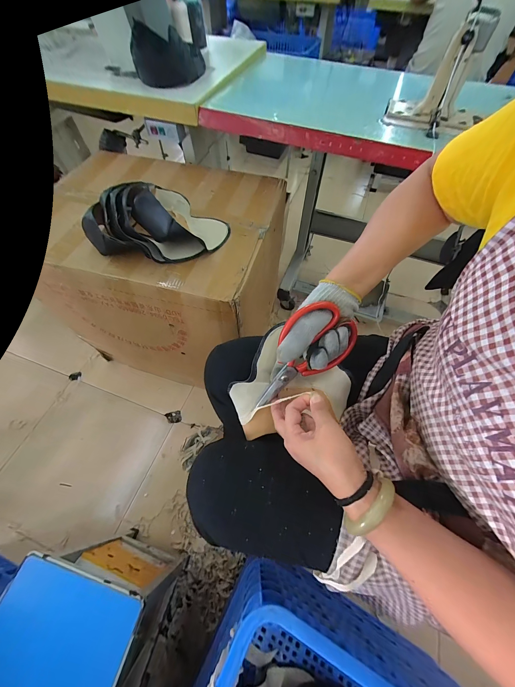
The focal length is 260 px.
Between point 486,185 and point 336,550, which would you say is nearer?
point 486,185

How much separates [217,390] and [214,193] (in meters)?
0.595

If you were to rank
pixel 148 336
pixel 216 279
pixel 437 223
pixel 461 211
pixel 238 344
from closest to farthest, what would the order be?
pixel 461 211 < pixel 437 223 < pixel 238 344 < pixel 216 279 < pixel 148 336

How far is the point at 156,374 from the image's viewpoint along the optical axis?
3.614 ft

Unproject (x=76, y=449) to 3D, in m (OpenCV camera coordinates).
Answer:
(-0.674, 0.392, 0.957)

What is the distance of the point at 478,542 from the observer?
27.8 cm

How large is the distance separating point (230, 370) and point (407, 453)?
261 millimetres

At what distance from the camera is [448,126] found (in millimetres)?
628

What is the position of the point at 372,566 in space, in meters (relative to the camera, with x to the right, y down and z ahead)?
(0.131, 0.253, 0.292)

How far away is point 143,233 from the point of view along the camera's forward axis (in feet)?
1.844

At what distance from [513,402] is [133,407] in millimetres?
1119

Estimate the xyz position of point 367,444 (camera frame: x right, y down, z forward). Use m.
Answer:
(0.157, 0.144, 0.367)

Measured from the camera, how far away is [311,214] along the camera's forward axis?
3.874ft

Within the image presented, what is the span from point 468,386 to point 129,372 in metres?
1.155

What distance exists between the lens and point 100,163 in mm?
780

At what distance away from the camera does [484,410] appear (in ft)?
0.617

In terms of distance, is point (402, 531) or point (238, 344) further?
point (238, 344)

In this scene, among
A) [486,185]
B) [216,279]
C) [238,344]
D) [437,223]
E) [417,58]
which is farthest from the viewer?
[417,58]

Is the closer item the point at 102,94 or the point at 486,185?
the point at 486,185

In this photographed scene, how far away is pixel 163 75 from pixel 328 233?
85.2cm

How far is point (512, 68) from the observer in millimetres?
1492

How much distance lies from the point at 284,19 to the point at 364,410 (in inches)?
104.55

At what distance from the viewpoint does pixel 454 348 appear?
0.715 feet
